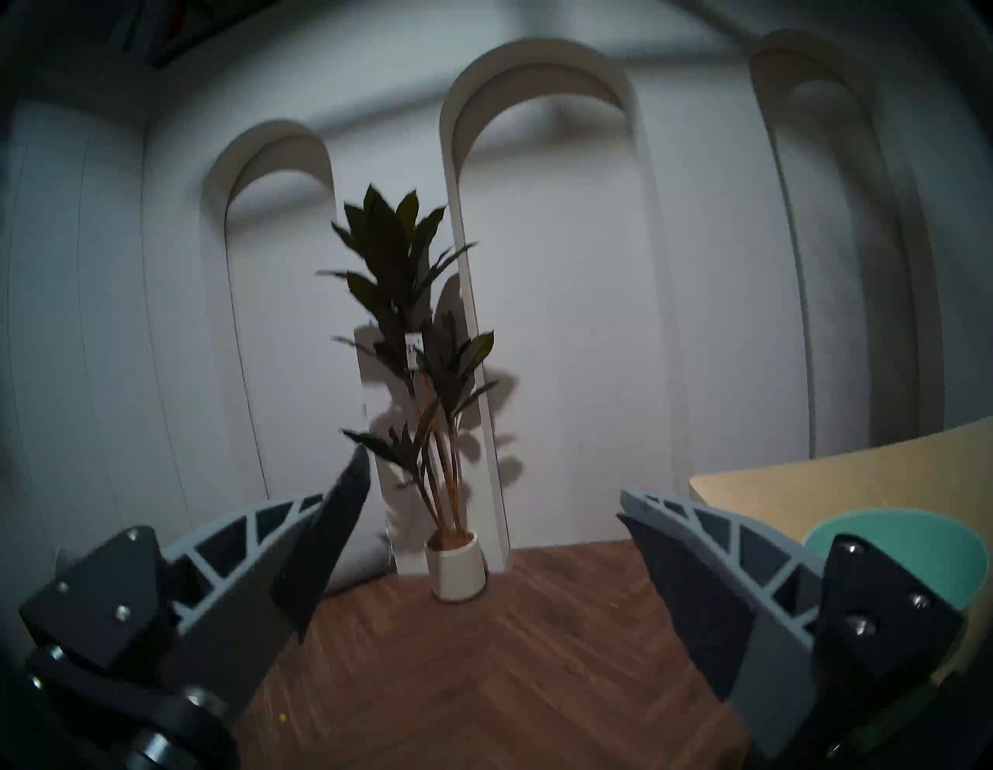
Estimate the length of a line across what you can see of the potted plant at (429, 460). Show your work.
Physical span ≈ 143.1 cm
Opposite edges: (390, 206), (452, 601)
Span in the image = √((452 − 390)² + (601 − 206)²) = 400 px
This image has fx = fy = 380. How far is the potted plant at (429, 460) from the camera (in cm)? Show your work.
Distance from the camera = focal length × physical span ÷ span in the image = 380 × 143.1 ÷ 400 = 135.9 cm
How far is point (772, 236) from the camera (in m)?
1.28
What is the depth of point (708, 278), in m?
1.33
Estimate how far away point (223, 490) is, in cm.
178.5
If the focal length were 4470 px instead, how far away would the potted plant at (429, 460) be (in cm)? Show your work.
Distance from the camera = focal length × physical span ÷ span in the image = 4470 × 143.1 ÷ 400 = 1599.1 cm
